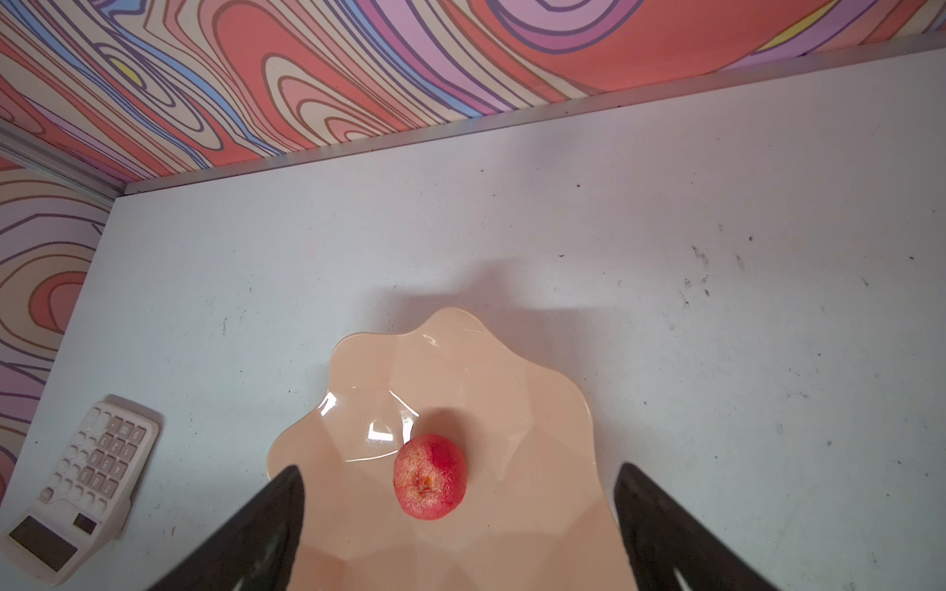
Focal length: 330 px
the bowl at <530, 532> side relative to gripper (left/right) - right
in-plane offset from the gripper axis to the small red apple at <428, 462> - left 18 millimetres; down 123 millimetres
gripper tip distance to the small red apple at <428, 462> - 160 millimetres
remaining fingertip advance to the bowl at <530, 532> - 79 millimetres
